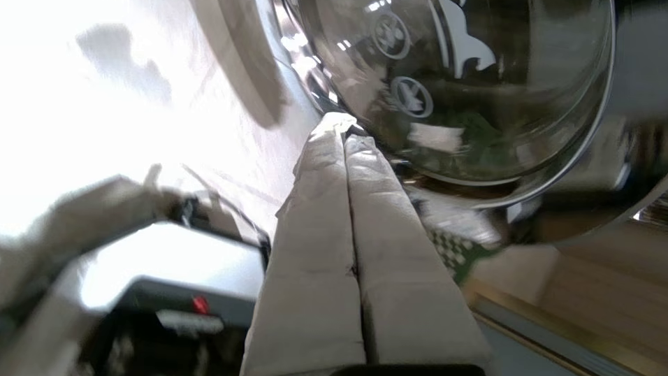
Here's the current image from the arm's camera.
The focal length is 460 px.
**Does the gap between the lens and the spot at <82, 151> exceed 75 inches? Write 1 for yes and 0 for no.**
0

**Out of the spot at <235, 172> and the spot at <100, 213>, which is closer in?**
Comparing how far the spot at <235, 172> and the spot at <100, 213> are from the camera, the nearer is the spot at <100, 213>.

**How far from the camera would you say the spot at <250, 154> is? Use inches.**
The distance between the lens and the spot at <250, 154> is 42.1 inches.

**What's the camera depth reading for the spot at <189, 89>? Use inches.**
The distance from the camera to the spot at <189, 89> is 37.6 inches.

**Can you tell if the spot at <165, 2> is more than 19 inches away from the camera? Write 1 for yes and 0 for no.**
1

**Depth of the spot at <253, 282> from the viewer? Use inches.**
From the look of it, the spot at <253, 282> is 33.2 inches from the camera.

